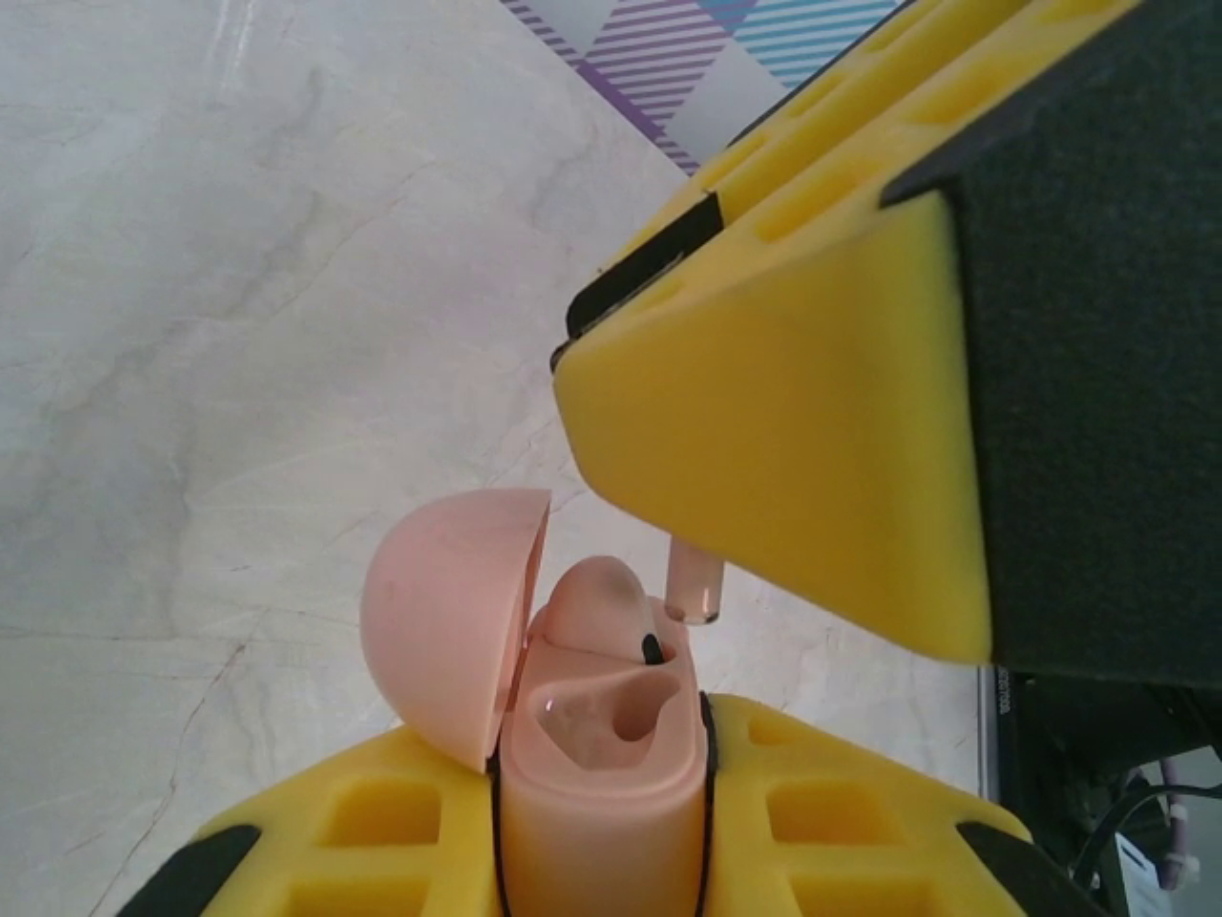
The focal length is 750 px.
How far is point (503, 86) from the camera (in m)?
0.47
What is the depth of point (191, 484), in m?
0.21
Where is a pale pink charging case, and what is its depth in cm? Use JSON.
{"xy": [604, 744], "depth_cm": 7.5}
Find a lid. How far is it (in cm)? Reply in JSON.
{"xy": [451, 572], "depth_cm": 7.1}
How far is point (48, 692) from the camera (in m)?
0.17
